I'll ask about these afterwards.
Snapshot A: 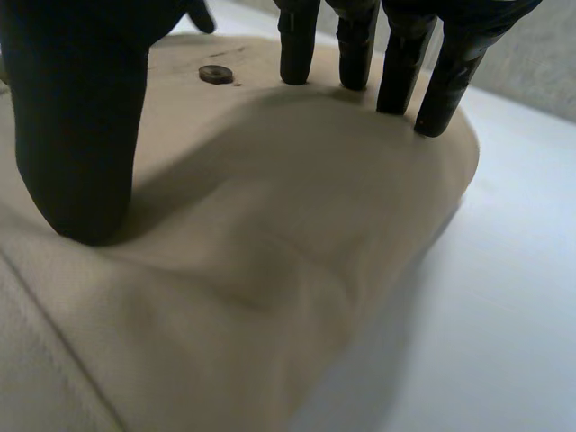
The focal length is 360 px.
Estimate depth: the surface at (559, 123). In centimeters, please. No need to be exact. Approx. 47 cm
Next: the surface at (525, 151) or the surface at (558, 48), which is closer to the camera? The surface at (525, 151)
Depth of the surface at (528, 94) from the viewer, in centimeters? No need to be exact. Approx. 51 cm
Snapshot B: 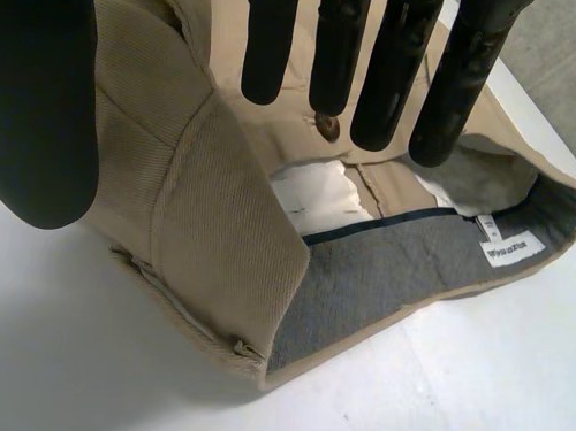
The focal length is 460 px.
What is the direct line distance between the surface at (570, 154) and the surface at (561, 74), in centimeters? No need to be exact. Approx. 12 cm
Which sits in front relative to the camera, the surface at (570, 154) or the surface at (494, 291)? The surface at (494, 291)
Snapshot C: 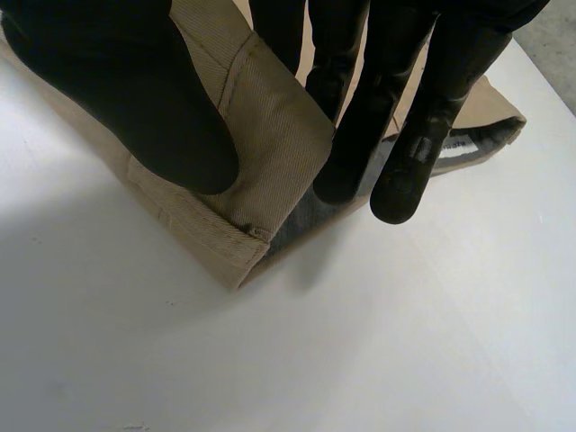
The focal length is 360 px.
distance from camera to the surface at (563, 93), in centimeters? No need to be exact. Approx. 56 cm
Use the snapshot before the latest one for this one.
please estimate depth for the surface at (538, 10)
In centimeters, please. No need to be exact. Approx. 66 cm
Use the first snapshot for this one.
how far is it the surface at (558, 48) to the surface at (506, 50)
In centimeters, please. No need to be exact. Approx. 6 cm
